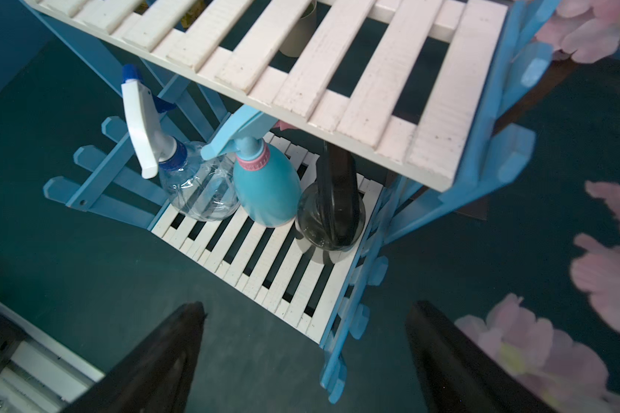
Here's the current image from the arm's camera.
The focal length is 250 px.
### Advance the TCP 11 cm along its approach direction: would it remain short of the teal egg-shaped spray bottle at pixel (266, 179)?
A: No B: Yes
B

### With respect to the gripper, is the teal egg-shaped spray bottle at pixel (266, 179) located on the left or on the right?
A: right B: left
B

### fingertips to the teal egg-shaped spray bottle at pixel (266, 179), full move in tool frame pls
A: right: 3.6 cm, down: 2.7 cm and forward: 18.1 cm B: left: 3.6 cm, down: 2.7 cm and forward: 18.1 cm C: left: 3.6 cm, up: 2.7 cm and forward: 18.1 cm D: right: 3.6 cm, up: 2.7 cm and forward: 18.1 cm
B

